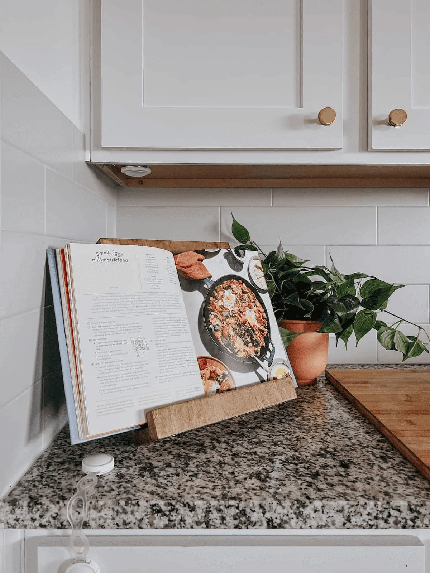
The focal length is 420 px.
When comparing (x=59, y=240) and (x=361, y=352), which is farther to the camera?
(x=361, y=352)

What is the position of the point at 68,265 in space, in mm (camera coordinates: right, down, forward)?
(-234, -33, 675)

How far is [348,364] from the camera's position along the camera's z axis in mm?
1282

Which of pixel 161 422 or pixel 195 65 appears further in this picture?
pixel 195 65

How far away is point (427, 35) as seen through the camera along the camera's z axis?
0.90 meters

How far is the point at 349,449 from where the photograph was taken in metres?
0.70

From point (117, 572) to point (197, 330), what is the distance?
40 cm

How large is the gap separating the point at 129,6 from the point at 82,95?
0.67ft

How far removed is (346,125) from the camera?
94cm

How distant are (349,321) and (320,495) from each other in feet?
1.58

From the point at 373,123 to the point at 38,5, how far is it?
0.70 metres

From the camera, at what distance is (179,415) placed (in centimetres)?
68

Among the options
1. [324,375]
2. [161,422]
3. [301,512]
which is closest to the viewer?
[301,512]

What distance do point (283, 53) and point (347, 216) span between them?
20.9 inches

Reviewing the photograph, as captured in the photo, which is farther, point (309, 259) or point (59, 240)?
point (309, 259)

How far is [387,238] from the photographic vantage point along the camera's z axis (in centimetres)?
127

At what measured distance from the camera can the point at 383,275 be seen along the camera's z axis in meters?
1.28

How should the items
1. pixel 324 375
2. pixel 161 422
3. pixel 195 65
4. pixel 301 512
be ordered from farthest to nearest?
pixel 324 375 > pixel 195 65 > pixel 161 422 > pixel 301 512

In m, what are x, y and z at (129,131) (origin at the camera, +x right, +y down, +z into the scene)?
(-0.18, -0.33, 0.89)

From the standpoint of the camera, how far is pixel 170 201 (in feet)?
4.14

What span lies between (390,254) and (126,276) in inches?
34.4

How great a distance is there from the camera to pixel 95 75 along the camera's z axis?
90cm

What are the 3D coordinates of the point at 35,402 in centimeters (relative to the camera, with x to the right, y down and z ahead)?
(-28, 18, 66)
